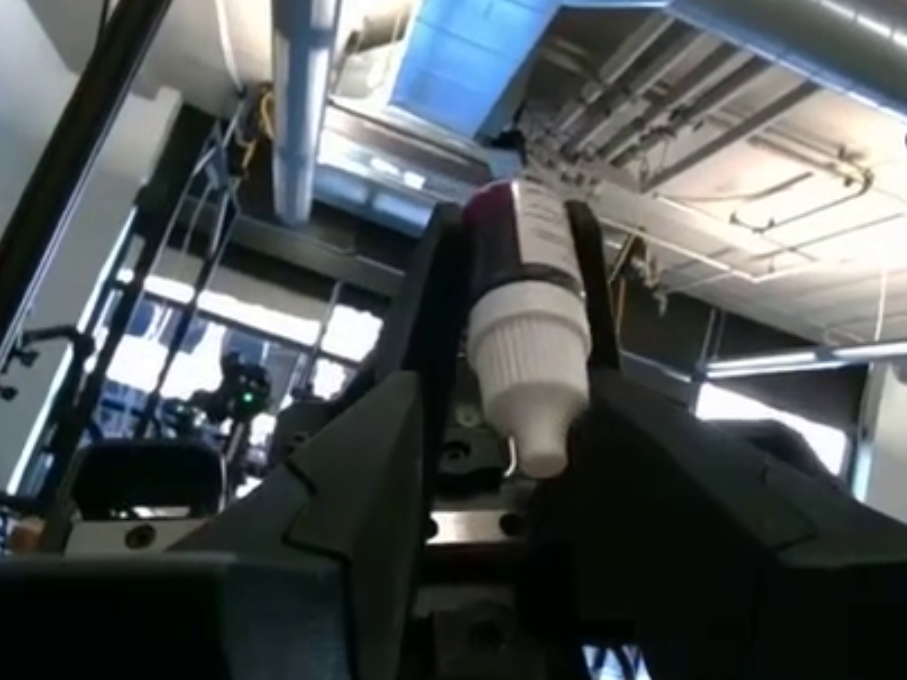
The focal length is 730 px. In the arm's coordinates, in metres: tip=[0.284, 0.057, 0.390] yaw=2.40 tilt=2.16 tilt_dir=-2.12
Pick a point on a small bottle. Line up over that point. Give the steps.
Small bottle: pixel (530, 342)
Going straight down, the gripper lands at: (518, 409)
Offset right in the image: about -0.002 m
Offset up in the image: about -0.010 m (as if seen from straight overhead; perspective puts the point's pixel above the landing spot)
Image right, in the arm's axes = (cos(yaw), sin(yaw)) = (cos(2.40), sin(2.40)) = (-0.737, 0.675)
Image up, in the arm's axes = (-sin(yaw), cos(yaw)) = (-0.675, -0.737)
Move = offset right * image right + offset up * image up = -0.002 * (-0.737, 0.675) + (-0.010) * (-0.675, -0.737) = (0.008, 0.006) m
New position = tip + move = (0.284, 0.057) + (0.008, 0.006) = (0.292, 0.063) m
Distance to move = sqrt(0.008^2 + 0.006^2) = 0.010 m
Lined up before moving (within 0.02 m)? 0.010 < 0.02, so yes
